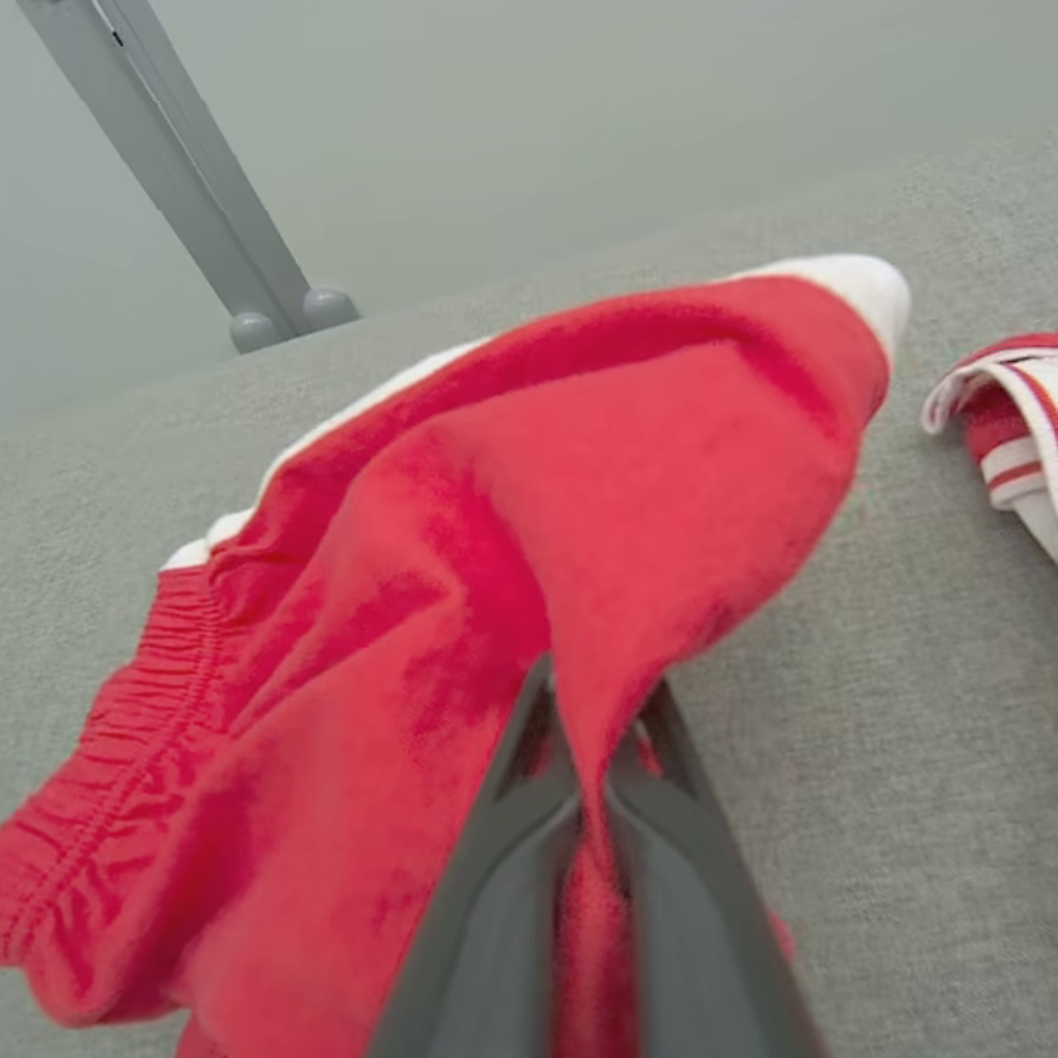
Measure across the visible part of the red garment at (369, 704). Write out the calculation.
Real span ~ 14.8 cm
Endpoints: (116, 1020), (708, 285)
Apparent span = sqrt((708 - 116)**2 + (1020 - 285)**2) = 944 px
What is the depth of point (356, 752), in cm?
10.1
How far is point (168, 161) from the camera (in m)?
0.590
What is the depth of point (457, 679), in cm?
10.6
